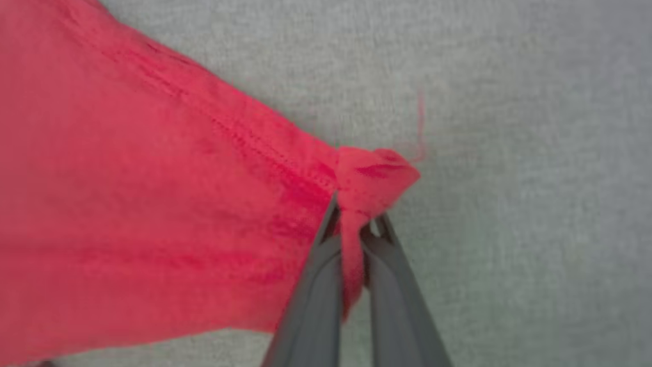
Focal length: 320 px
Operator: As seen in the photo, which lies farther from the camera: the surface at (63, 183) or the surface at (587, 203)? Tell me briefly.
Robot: The surface at (63, 183), by depth.
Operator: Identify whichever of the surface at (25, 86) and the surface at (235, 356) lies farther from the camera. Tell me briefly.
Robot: Probably the surface at (25, 86).
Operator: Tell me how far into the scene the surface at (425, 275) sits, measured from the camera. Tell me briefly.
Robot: Close to 121 millimeters.
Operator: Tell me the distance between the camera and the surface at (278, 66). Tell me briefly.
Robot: Depth: 138 millimeters.
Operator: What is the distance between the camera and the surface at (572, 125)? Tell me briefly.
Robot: 118 millimeters from the camera.
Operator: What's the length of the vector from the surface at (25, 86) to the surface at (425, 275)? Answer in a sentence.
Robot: I get 200 millimeters.
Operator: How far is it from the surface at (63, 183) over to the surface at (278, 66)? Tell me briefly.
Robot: Best guess: 108 millimeters.
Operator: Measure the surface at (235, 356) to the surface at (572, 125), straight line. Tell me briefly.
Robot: Estimated: 167 millimeters.
